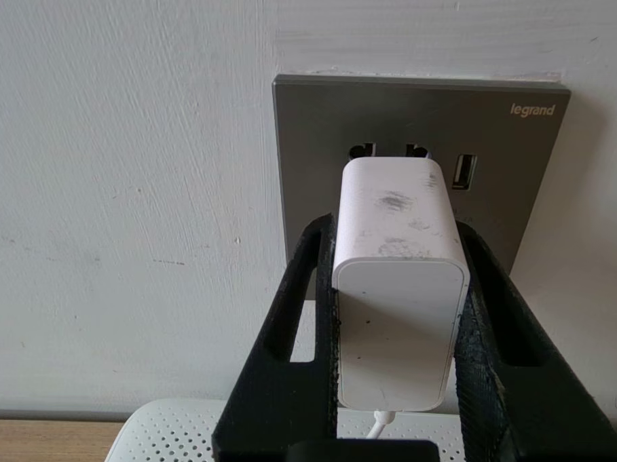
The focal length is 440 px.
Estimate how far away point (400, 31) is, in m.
0.12
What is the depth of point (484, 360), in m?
0.08
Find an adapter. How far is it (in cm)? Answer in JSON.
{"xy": [399, 284], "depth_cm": 10.0}
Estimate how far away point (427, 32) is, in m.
0.12
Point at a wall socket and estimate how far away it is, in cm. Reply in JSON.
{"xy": [324, 135], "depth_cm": 13.3}
